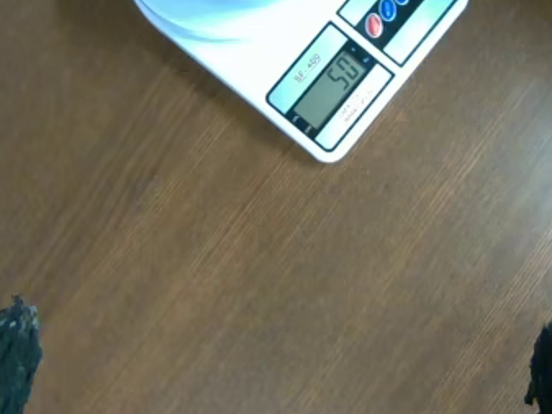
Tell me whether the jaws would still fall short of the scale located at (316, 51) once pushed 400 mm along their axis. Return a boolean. False
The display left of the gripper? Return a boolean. False
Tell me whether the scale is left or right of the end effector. Right
